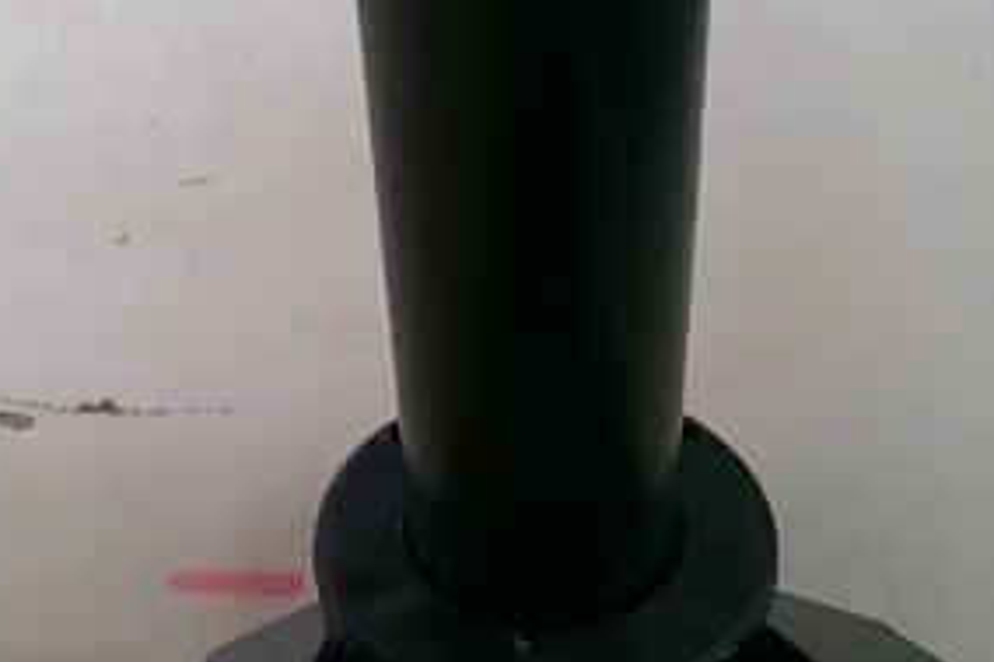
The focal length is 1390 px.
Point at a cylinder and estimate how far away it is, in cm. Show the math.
Pixel: (491, 159)
Opposite edges: (376, 143), (698, 143)
Size in pixels = 698 - 376 = 322 px
True size ≈ 1.5 cm
Depth = focal length × true size / size in pixels = 1390 × 1.5 / 322 = 6.5 cm
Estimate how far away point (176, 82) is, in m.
0.175
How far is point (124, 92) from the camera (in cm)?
17.4
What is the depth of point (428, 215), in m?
0.067
